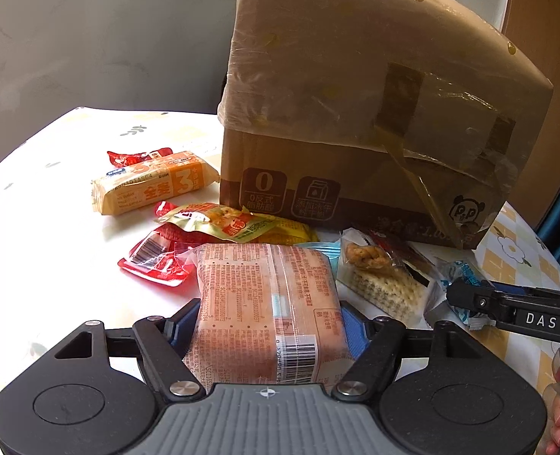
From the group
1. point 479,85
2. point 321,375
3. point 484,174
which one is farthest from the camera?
point 484,174

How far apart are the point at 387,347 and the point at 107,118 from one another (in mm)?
519

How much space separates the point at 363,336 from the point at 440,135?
17.5 centimetres

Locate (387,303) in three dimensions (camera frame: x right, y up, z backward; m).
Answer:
(0.078, -0.054, -0.190)

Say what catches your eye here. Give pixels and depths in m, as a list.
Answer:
- pink bread packet (270, 315): 0.118 m
- yellow-and-red snack bag (232, 224): 0.216 m
- cracker packet (384, 281): 0.193 m
- red sachet (152, 262): 0.192 m
- orange wholewheat bar (148, 186): 0.232 m
- taped cardboard box (369, 132): 0.194 m

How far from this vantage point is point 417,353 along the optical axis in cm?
8.6

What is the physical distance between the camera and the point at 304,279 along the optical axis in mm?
136

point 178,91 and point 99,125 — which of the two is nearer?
point 99,125

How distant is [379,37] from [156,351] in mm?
206

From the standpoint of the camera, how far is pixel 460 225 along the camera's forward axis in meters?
0.256

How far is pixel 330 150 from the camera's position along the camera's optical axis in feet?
0.680

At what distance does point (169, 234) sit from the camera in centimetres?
20.8

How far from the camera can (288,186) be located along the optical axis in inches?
9.03

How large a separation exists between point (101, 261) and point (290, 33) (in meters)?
0.209

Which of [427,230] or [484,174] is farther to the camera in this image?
[427,230]

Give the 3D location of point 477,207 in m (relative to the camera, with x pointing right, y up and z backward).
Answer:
(0.201, 0.023, -0.239)

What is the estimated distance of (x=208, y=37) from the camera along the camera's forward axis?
1.145 metres

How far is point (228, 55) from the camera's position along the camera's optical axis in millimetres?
1313
